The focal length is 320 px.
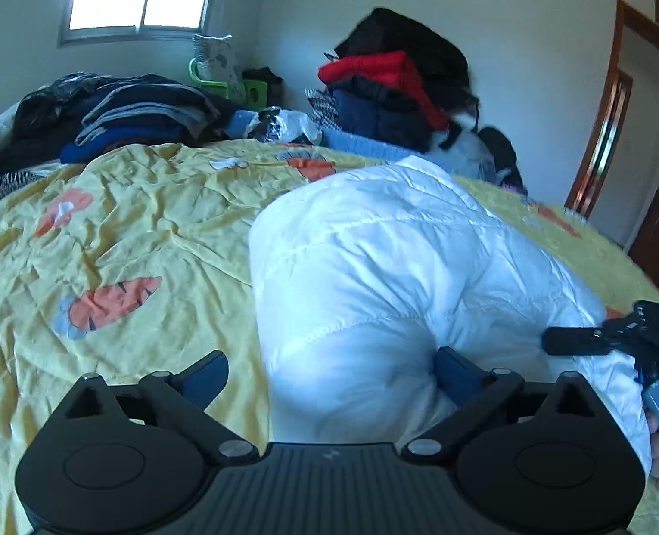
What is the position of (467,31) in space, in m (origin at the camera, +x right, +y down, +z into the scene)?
(0.876, -1.518, 1.514)

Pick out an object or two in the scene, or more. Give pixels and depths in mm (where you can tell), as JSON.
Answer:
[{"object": "bed", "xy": [119, 231], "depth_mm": 278}, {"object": "white padded jacket", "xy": [404, 266]}]

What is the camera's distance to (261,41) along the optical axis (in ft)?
7.164

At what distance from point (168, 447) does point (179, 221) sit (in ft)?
0.987

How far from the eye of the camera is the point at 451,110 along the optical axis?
1495mm

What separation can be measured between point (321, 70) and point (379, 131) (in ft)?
1.960

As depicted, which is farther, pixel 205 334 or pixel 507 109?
pixel 507 109

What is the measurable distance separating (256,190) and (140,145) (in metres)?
0.225

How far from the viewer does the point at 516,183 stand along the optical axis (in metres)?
1.663

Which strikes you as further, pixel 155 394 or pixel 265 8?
pixel 265 8

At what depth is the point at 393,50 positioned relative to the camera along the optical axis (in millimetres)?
1313

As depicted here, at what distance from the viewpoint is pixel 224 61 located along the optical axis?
65.21 inches

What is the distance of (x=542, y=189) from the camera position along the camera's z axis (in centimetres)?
179.4

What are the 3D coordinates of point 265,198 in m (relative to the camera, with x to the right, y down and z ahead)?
(-0.079, -0.086, 0.391)

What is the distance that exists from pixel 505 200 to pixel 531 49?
1680mm

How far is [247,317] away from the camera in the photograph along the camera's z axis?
23.1 cm

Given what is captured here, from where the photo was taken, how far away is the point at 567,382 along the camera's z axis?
0.075m

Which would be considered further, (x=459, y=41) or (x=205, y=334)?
(x=459, y=41)
